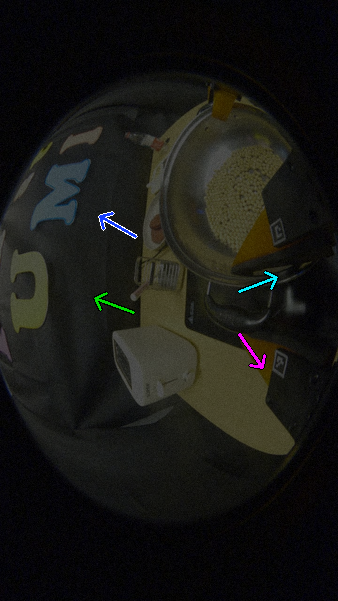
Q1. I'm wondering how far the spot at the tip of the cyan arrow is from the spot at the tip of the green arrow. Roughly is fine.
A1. 60 centimeters.

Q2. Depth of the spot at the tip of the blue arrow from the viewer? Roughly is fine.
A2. 48 centimeters.

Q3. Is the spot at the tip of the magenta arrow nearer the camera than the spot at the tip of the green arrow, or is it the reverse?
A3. The spot at the tip of the magenta arrow.

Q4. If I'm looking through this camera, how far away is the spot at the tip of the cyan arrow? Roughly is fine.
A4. 8 centimeters.

